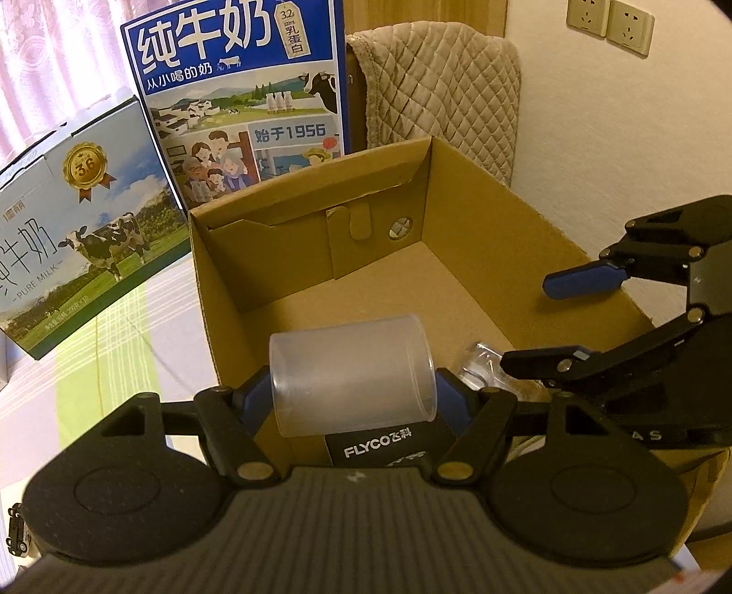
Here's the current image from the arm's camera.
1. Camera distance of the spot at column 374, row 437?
Approximately 200mm.
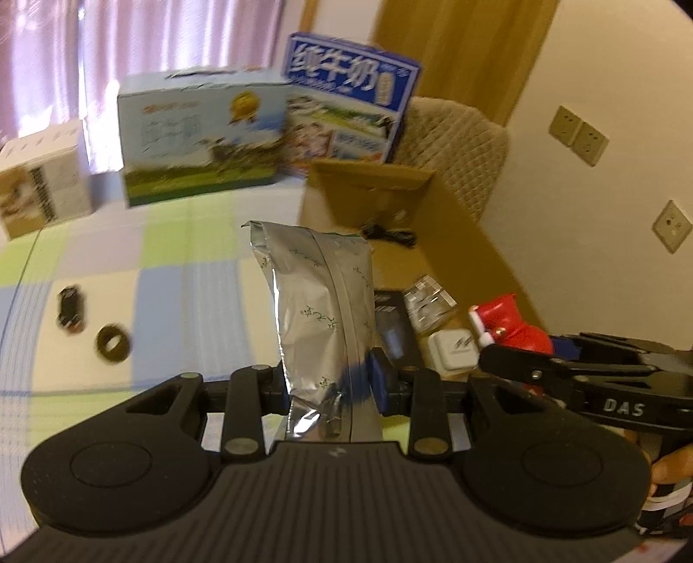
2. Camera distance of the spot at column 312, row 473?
Approximately 53mm.
